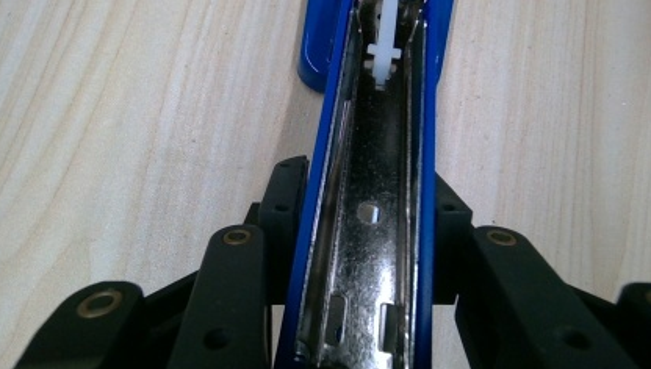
In terms of depth, which comes first from the camera: the spot at (x=144, y=241) or the stapler at pixel (x=371, y=216)?
Between the spot at (x=144, y=241) and the stapler at pixel (x=371, y=216), the one closer to the camera is the stapler at pixel (x=371, y=216).
How far away does the spot at (x=113, y=266) sit from the point where this was shot?
Relative to the camera, the spot at (x=113, y=266) sits at a depth of 4.3 in.
How far do you reckon the spot at (x=553, y=14) is from the stapler at pixel (x=371, y=216)?
The real-world distance between the spot at (x=553, y=14) and the stapler at pixel (x=371, y=216) is approximately 4.9 in.
I want to know how far the spot at (x=629, y=263) is from the camera.
The range from the camera to the spot at (x=629, y=263) is 4.5 in.
